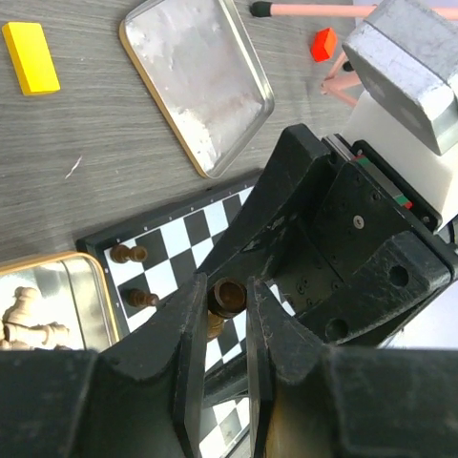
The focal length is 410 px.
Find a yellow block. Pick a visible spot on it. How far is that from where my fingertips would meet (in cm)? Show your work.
Where the fingertips would meet: pixel (221, 281), depth ≈ 14.9 cm
Yellow block: pixel (24, 35), depth ≈ 30.6 cm
Ahead = object depth − fingertip depth = 30.6 − 14.9 = 15.7 cm
Right of the fingertips ≈ -15.1 cm
Down from the fingertips ≈ -16.4 cm
Distance = √(ahead² + right² + down²) = √(15.7² + (-15.1)² + (-16.4)²) = 27.3 cm
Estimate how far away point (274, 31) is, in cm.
59.0
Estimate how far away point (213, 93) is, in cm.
48.3
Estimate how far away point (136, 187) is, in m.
0.394
